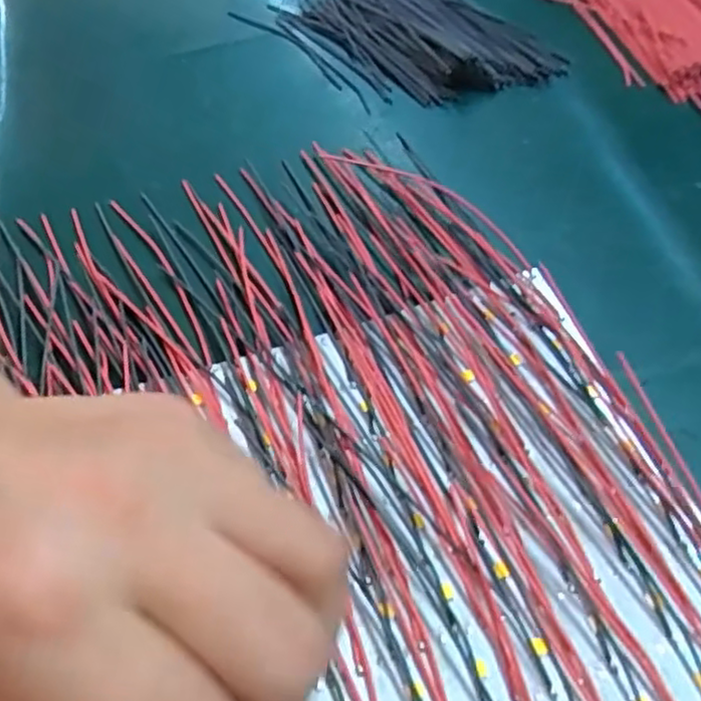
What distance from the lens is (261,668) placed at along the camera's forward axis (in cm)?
13.5

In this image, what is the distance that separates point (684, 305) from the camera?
28.1 cm

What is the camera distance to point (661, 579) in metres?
0.215

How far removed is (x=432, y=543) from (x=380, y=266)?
122 mm

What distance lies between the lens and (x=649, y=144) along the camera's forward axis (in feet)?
1.106

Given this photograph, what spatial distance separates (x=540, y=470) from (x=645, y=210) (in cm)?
14.5

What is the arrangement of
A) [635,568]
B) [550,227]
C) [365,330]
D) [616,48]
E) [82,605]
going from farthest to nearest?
[616,48] → [550,227] → [365,330] → [635,568] → [82,605]

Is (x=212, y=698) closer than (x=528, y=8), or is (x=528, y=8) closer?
(x=212, y=698)

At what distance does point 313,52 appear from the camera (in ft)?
1.353

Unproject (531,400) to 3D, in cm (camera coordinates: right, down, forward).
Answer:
(6.6, 1.8, 25.4)

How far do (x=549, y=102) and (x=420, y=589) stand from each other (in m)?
0.265

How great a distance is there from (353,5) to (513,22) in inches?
3.77

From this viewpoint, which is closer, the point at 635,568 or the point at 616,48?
the point at 635,568

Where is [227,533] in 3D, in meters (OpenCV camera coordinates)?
(-0.025, 0.038, 0.147)

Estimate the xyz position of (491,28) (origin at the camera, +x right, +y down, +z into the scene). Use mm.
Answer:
(82, -186, 404)

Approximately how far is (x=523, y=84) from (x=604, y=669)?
29.3 cm

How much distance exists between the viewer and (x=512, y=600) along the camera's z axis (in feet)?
0.707

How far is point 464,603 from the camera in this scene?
0.215 metres

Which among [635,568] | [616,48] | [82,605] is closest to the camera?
[82,605]

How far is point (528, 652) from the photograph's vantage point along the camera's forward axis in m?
0.207

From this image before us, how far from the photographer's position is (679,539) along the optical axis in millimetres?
221

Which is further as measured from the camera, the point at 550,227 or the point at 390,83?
the point at 390,83

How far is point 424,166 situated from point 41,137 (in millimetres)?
260
